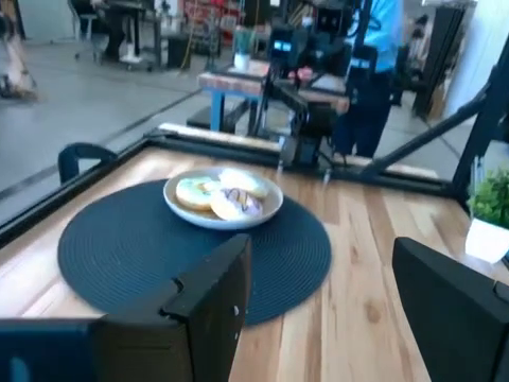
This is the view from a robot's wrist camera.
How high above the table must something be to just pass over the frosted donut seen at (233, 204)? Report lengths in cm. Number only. 5.4
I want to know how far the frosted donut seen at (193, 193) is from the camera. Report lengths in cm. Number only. 56.4
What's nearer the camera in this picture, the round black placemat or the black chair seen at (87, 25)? round black placemat
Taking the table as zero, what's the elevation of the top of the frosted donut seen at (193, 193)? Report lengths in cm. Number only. 3.9
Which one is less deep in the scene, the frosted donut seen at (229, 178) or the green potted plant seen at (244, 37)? frosted donut
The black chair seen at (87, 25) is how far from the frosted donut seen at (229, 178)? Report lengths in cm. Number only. 633.7
